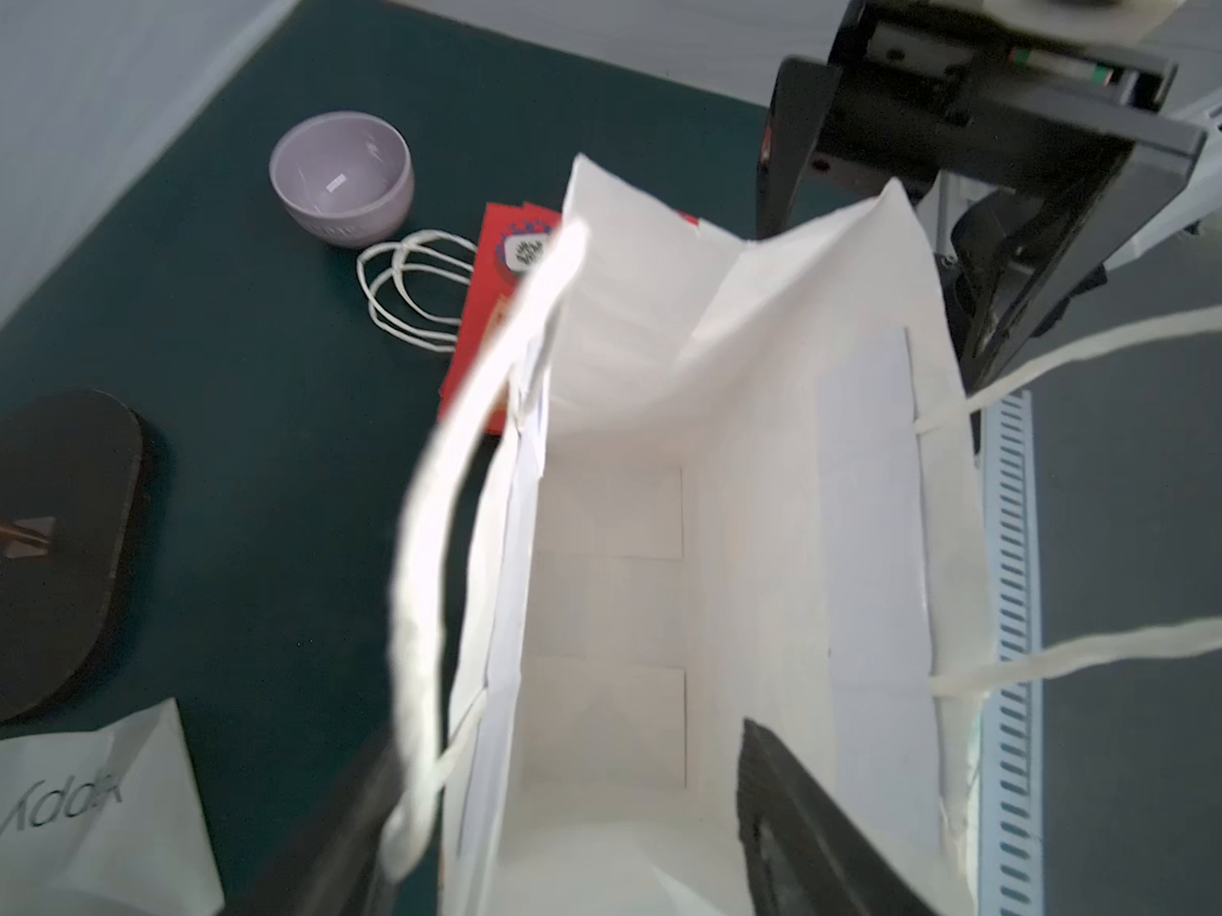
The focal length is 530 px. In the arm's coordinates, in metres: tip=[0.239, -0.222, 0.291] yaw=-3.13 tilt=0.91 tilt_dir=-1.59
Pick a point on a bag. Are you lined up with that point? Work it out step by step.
Bag: at (44, 836)
Where the gripper would land, going straight down: (555, 729)
Offset right in the image ≈ -0.236 m
Offset up in the image ≈ -0.040 m
Image right, in the arm's axes = (cos(yaw), sin(yaw)) = (cos(-3.13), sin(-3.13)) = (-1.000, -0.012)
Image up, in the arm's axes = (-sin(yaw), cos(yaw)) = (0.012, -1.000)
Move = offset right × image right + offset up × image up = -0.236 × (-1.000, -0.012) + (-0.040) × (0.012, -1.000) = (0.236, 0.043) m
Goal = tip + move = (0.239, -0.222) + (0.236, 0.043) = (0.475, -0.179) m
Length of the move = √(0.236² + 0.043²) = 0.240 m
Lined up (within 0.02 m)? 0.240 ≥ 0.02, so no
